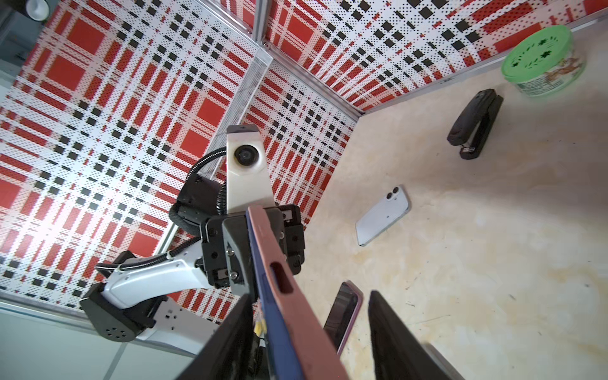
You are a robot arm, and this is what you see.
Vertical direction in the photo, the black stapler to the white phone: down.
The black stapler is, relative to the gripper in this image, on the right.
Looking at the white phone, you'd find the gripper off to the left in this shot.
